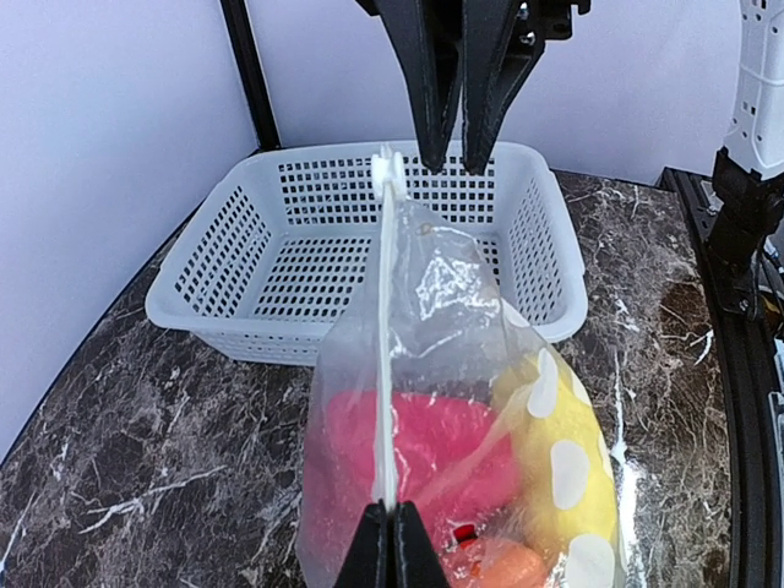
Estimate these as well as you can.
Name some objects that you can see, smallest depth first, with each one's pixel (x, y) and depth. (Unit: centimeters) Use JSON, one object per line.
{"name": "yellow polka dot cloth", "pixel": [566, 510], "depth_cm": 13.8}
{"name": "white plastic basket", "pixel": [277, 250], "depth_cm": 49.6}

